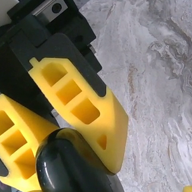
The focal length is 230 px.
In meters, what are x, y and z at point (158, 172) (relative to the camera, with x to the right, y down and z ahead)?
(0.091, 0.112, 0.327)

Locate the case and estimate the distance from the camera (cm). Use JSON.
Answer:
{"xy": [79, 185], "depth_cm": 8.4}

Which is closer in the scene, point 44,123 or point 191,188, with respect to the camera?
point 191,188

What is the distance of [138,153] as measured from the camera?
0.359 metres

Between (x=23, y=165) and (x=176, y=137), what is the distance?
27.6cm

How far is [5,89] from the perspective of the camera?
4.96 inches

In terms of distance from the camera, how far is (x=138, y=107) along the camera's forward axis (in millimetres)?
402

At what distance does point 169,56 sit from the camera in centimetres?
41.7

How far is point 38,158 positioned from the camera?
0.093 meters

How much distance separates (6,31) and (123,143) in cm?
8.9

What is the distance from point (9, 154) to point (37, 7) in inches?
3.16

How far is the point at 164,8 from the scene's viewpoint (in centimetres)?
48.6

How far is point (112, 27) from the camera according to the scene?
552mm

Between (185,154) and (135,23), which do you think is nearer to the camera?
(185,154)

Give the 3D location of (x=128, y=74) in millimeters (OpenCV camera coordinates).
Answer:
(63, -41, 452)

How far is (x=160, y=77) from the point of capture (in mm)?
407

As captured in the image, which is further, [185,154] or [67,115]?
[185,154]
